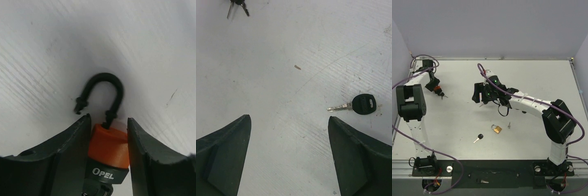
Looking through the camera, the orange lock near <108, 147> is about 0.136 metres away.
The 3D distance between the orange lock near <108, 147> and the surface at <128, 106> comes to 0.039 metres.
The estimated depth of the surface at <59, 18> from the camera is 0.125 metres.
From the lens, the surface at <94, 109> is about 0.149 metres away.
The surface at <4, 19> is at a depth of 0.123 metres.
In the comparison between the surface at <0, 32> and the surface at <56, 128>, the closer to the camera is the surface at <0, 32>.
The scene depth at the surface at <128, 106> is 0.152 metres.
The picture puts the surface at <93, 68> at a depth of 0.138 metres.
